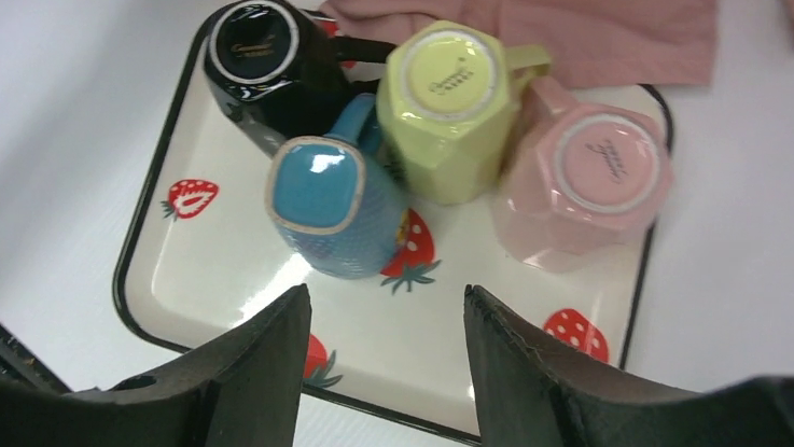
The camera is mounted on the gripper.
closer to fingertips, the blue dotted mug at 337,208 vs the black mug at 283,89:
blue dotted mug
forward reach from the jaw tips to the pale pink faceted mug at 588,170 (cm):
8
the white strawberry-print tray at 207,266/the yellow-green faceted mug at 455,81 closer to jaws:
yellow-green faceted mug
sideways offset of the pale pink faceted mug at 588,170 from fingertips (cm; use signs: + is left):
-9
